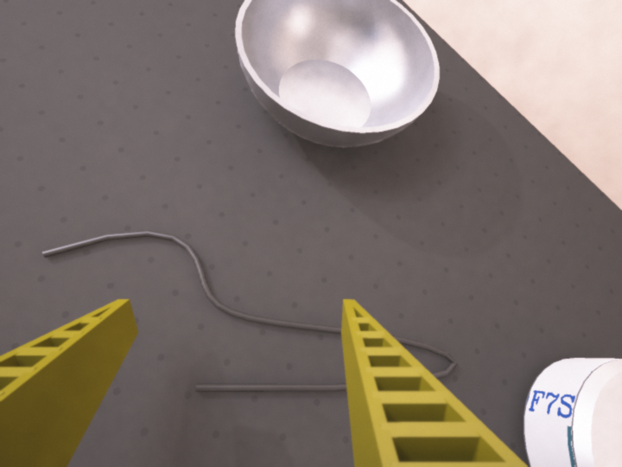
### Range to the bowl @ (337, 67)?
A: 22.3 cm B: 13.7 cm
A

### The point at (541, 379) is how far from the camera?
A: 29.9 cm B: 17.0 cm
B

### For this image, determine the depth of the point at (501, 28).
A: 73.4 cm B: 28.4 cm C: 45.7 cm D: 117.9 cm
C

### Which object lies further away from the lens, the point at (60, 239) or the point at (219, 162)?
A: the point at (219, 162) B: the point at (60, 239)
A

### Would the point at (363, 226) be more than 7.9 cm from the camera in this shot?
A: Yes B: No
A

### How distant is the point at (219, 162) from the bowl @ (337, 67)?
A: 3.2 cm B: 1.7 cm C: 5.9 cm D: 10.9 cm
D

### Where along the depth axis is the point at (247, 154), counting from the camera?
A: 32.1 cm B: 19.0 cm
B

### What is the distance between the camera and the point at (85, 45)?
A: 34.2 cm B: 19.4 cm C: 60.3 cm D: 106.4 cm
B

